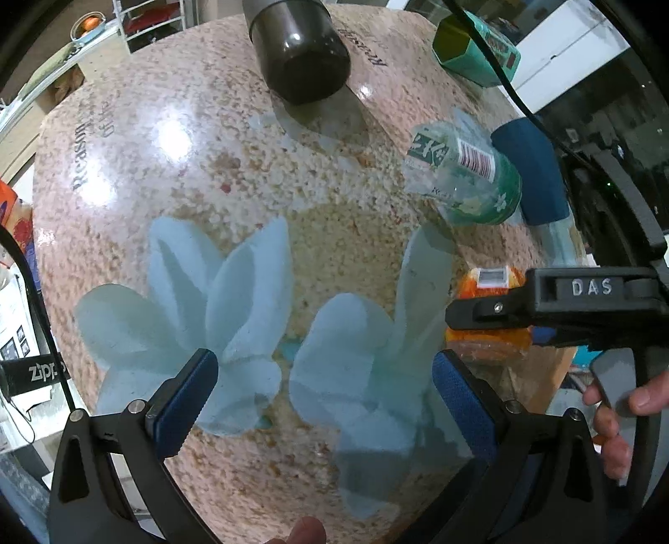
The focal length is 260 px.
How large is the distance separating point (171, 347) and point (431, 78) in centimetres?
37.5

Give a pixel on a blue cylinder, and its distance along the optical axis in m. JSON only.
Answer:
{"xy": [531, 172], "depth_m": 0.188}

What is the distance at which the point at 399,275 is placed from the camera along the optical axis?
0.578 feet

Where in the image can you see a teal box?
[473,49]

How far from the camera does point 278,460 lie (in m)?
0.140

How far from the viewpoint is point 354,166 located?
0.179 metres

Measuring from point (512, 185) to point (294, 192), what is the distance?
0.515 feet

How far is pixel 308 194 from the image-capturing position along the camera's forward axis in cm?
16.8

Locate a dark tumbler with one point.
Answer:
(300, 50)

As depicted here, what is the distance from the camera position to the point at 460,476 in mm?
171

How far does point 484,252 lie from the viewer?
7.91 inches

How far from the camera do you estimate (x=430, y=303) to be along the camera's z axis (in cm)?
18.0

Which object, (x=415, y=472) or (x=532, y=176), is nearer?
(x=415, y=472)

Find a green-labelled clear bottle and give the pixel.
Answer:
[469,175]

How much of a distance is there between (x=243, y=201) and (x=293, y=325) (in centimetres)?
8.7

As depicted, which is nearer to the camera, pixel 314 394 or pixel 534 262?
pixel 314 394

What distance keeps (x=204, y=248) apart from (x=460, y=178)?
0.553ft

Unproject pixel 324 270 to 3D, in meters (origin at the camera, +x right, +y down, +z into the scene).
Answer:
(-0.003, -0.005, 0.164)

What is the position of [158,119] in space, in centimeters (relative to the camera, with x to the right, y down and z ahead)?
(-14.1, -13.1, 14.6)

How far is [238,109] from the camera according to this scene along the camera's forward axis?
16.3 centimetres

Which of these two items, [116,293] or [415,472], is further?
[415,472]

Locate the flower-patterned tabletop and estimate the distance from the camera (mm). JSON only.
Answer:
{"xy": [250, 209], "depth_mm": 157}
